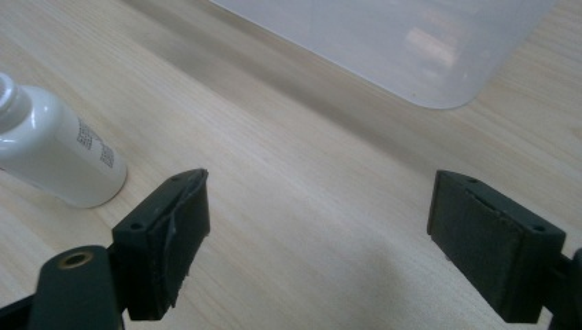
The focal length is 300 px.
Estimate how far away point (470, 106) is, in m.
0.161
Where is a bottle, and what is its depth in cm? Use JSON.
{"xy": [58, 156], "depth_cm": 10.8}
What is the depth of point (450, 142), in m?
0.152
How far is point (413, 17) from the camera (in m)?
0.191
